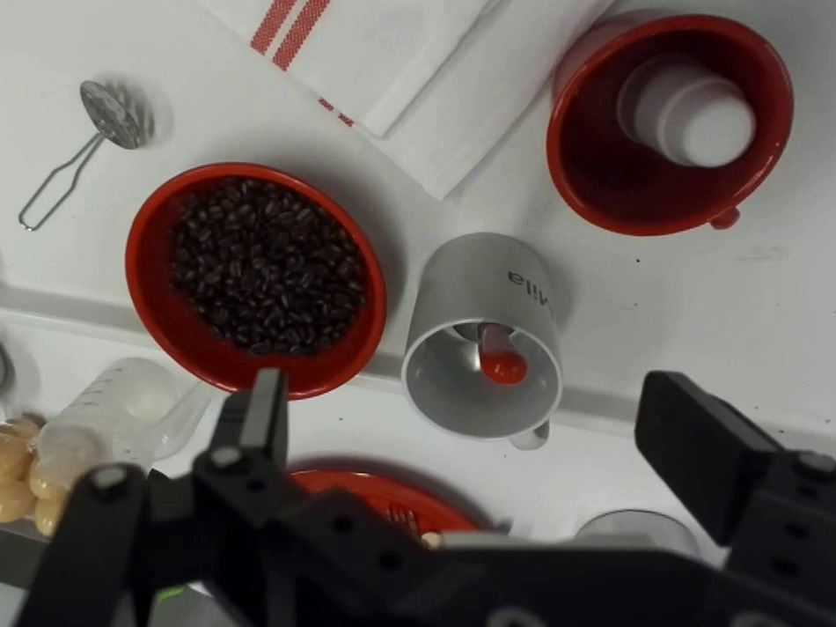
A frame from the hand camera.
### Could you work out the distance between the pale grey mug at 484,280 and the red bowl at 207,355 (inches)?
7.7 in

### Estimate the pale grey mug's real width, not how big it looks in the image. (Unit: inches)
3.0 in

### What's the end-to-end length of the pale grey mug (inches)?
4.7 in

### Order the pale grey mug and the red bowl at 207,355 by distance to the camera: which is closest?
the pale grey mug

